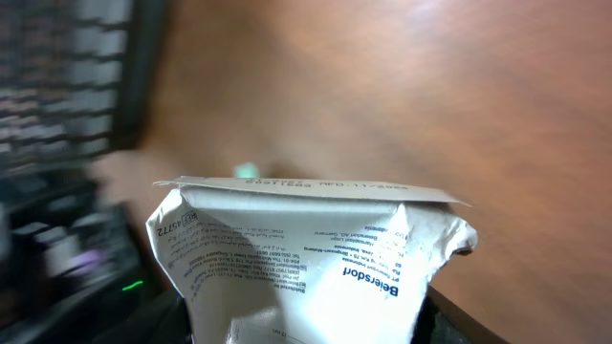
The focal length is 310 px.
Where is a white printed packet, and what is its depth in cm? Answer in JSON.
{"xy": [300, 261], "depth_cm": 7.5}
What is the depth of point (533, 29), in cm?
14.1
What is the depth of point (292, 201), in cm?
7.0
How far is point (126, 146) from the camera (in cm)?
43.2
